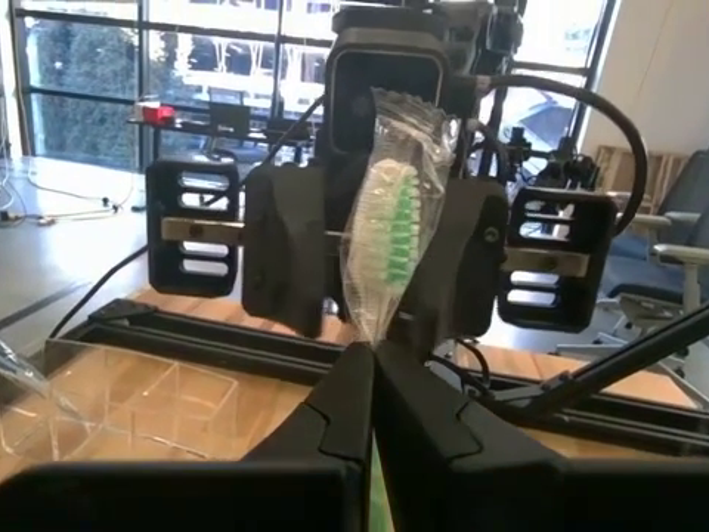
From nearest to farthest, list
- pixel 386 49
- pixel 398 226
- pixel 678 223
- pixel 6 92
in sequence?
1. pixel 398 226
2. pixel 386 49
3. pixel 678 223
4. pixel 6 92

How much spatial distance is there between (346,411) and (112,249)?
350.8 cm

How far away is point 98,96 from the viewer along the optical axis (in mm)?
4205

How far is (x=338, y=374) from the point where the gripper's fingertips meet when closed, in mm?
25

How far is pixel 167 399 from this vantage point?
0.467 metres

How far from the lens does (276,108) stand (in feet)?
12.853

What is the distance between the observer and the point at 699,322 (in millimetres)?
453

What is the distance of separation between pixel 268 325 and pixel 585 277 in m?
0.483

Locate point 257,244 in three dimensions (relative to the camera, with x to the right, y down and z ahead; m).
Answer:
(-0.037, -0.008, 0.180)

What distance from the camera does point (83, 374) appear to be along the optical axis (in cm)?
39.7

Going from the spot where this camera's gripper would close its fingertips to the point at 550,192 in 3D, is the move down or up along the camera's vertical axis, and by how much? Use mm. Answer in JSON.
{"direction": "up", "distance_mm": 49}

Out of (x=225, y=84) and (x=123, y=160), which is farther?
(x=123, y=160)

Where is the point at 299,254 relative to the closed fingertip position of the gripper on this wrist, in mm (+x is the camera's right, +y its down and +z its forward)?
(-23, -24, 45)

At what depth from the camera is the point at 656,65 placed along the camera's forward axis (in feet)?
12.247

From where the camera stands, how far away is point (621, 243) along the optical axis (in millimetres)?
2635

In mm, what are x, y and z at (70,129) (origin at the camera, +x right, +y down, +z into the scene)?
(-2667, -1281, 4335)

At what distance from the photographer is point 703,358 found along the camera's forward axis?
8.908 feet

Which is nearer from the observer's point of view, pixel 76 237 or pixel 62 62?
pixel 76 237

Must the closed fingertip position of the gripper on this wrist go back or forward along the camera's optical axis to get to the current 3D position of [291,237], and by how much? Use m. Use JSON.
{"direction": "forward", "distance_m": 0.050}

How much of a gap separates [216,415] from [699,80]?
4.535 meters

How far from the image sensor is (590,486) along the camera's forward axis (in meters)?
0.036

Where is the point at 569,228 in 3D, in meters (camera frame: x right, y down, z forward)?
(0.088, -0.015, 0.200)

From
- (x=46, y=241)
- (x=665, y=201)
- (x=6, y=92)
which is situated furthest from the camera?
(x=6, y=92)

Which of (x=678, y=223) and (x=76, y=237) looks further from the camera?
(x=76, y=237)

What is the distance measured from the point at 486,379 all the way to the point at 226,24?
13.684 feet

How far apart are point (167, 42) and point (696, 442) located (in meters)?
4.495

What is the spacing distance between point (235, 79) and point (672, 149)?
357.3 centimetres
